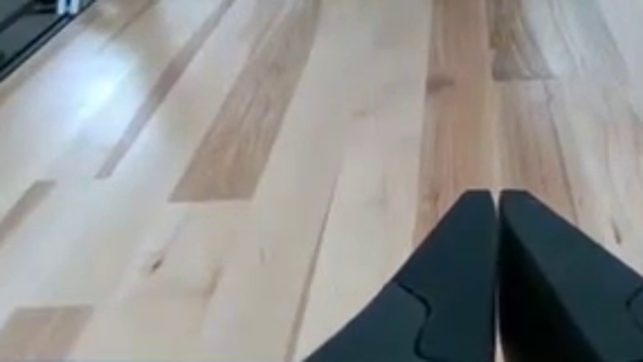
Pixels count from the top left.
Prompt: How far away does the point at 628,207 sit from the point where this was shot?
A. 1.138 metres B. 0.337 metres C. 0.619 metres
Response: B

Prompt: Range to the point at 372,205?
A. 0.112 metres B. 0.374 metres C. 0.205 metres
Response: B

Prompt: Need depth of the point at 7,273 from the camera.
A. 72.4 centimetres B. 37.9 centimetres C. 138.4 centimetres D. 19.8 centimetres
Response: B

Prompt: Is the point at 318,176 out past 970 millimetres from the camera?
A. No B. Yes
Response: A

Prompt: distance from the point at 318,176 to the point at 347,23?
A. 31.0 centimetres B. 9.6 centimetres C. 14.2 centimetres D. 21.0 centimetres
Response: D

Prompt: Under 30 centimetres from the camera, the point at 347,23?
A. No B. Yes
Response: A

